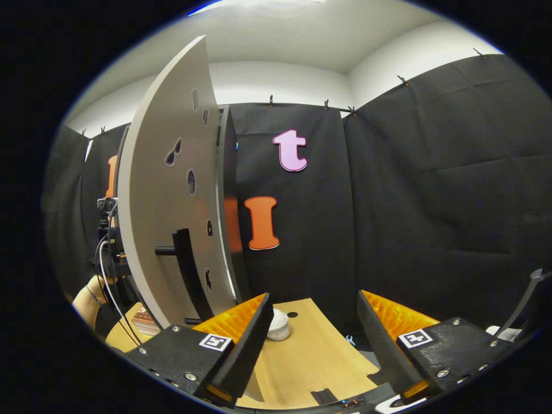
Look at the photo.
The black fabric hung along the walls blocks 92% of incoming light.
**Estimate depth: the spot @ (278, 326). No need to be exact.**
Estimated at 24 centimetres.

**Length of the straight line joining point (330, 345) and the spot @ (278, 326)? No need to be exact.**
My estimate is 10 centimetres.

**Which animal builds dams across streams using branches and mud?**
Beavers build dams across streams using branches and mud.

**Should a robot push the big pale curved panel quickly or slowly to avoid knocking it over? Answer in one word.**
Slowly

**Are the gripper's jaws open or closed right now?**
The gripper is open, with a wide gap between its two jaws.

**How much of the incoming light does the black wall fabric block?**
92% of it

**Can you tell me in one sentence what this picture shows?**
A fisheye view past two gripper jaws shows a wooden surface, a tall pale panel, and black curtains decorated with a pink and an orange letter.

